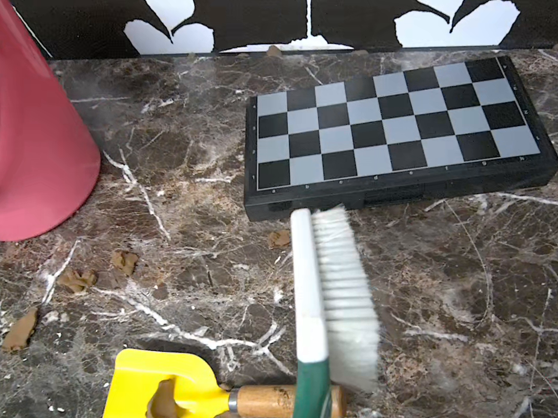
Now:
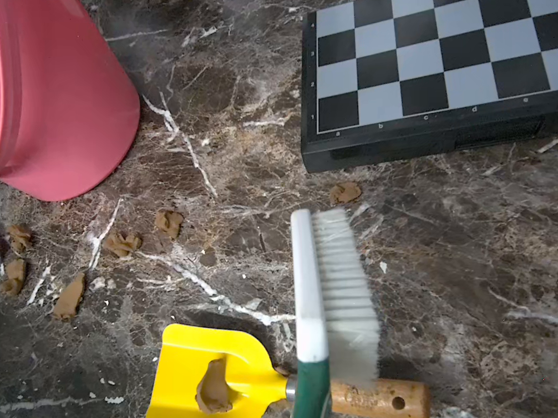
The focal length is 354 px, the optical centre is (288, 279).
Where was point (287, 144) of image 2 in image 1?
[233, 197]
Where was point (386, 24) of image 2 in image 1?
[311, 110]
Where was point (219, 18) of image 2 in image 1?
[175, 92]
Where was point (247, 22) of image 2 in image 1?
[200, 98]
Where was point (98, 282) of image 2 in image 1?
[51, 316]
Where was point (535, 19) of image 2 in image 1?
[416, 116]
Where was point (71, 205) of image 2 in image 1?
[27, 245]
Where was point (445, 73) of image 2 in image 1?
[355, 150]
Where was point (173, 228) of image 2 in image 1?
[128, 266]
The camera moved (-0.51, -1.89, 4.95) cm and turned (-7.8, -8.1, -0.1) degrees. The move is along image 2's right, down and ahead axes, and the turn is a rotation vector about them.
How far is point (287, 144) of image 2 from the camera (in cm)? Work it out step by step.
Match in image 1: (233, 197)
Lens distortion: small, but non-square pixels can throw off triangulation
Estimated depth ≈ 31.9 cm
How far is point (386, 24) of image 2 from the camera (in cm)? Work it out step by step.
Match in image 1: (311, 110)
Lens distortion: small, but non-square pixels can throw off triangulation
Estimated depth ≈ 29.3 cm
